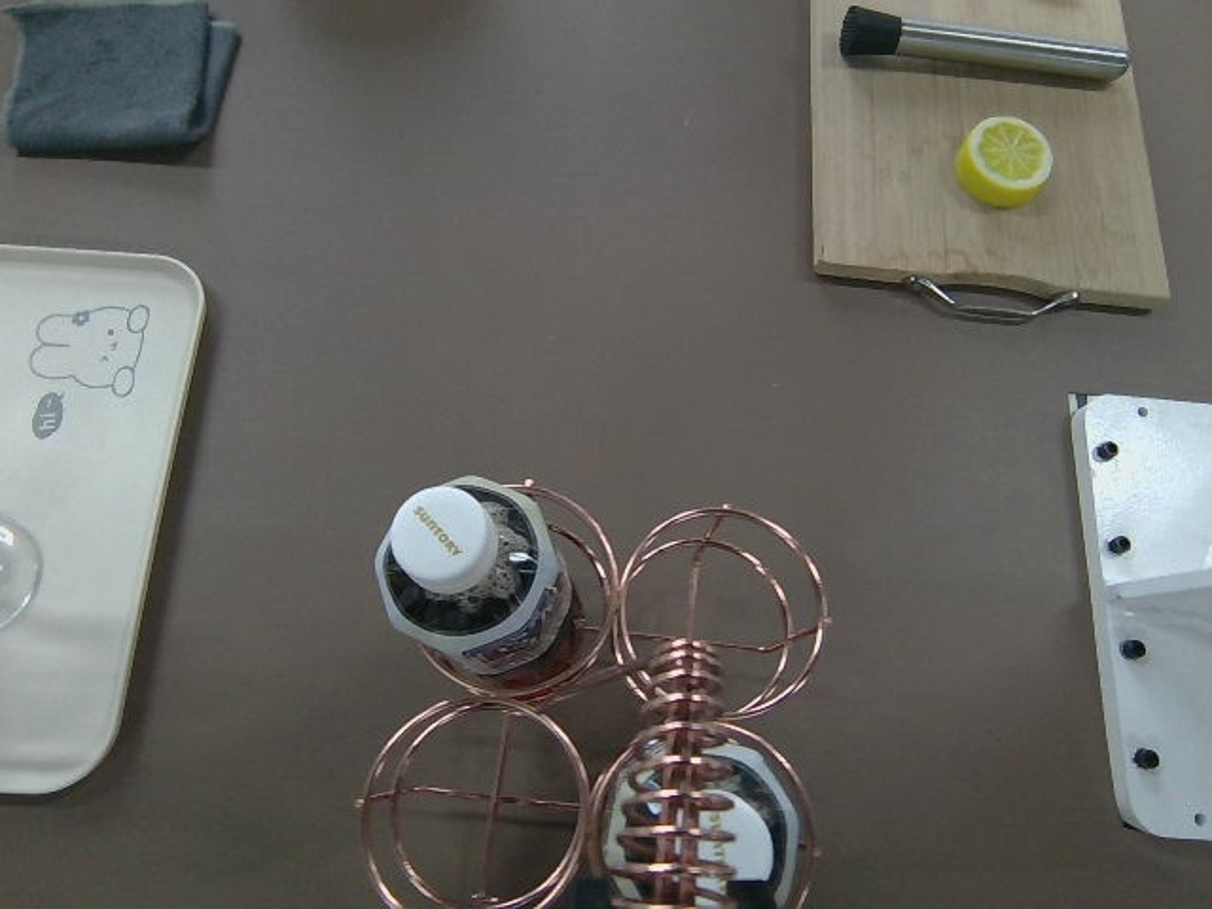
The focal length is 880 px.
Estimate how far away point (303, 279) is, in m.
0.549
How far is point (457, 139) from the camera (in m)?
0.591
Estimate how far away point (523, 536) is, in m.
0.339
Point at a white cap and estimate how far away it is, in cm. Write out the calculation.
Pixel: (444, 534)
Edge pixels: (405, 501), (482, 577)
Size in pixels = sqrt((482 - 405)**2 + (577 - 501)**2) = 108 px
Physical size ~ 3.9 cm
Distance from the camera = focal length * physical size / size in pixels = 880 * 3.9 / 108 = 31.8 cm
